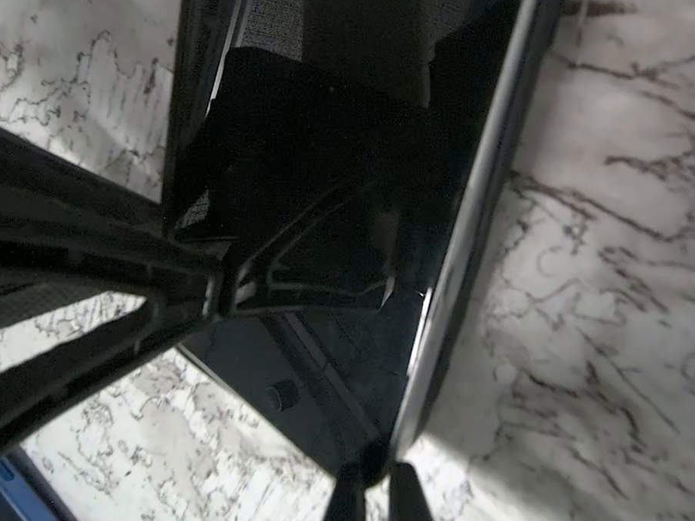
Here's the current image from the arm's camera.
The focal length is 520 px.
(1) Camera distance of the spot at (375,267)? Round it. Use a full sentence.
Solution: The distance between the lens and the spot at (375,267) is 0.10 m.
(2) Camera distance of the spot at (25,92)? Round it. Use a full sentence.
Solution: The distance between the lens and the spot at (25,92) is 0.15 m.
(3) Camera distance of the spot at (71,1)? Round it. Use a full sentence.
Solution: The distance between the lens and the spot at (71,1) is 0.14 m.
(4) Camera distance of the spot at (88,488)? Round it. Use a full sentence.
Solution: The distance between the lens and the spot at (88,488) is 0.19 m.
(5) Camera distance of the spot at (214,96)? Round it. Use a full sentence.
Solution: The distance between the lens and the spot at (214,96) is 0.11 m.
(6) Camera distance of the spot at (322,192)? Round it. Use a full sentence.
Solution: The distance between the lens and the spot at (322,192) is 0.10 m.
